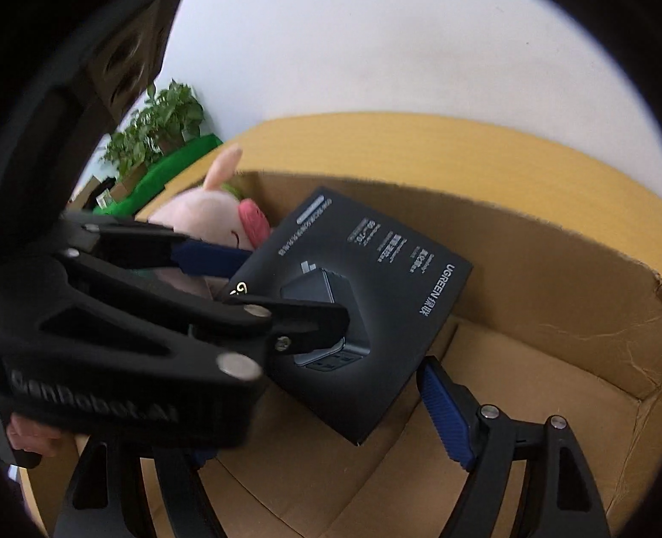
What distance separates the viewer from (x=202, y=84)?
74.5 cm

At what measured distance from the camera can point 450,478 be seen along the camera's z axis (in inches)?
3.72

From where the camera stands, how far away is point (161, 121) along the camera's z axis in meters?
0.730

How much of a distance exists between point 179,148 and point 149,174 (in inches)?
7.09

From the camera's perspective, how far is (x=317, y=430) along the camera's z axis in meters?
0.131

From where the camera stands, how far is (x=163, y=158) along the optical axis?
889 mm

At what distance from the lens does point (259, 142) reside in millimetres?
561

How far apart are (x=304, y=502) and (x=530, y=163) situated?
0.462 meters

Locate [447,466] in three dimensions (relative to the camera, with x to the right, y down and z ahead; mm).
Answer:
(63, 104, 100)

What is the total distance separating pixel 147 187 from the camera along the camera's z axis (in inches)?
31.37

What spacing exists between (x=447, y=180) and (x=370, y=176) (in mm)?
97

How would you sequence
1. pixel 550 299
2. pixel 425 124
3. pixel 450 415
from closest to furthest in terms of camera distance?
pixel 450 415
pixel 550 299
pixel 425 124

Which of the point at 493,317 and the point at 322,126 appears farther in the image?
the point at 322,126

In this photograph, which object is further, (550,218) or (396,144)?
(396,144)

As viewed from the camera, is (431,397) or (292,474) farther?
(292,474)

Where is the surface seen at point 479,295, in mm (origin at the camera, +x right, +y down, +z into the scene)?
(88, 15, 138)

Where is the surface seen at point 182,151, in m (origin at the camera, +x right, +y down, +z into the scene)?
(-0.602, -0.489, 0.865)

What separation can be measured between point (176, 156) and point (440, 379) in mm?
1130

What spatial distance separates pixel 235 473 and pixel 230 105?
1.025 m

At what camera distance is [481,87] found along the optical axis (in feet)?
1.188

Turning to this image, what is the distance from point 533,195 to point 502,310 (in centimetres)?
20.7

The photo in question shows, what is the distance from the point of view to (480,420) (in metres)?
0.064

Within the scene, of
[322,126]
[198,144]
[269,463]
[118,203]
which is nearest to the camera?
[269,463]
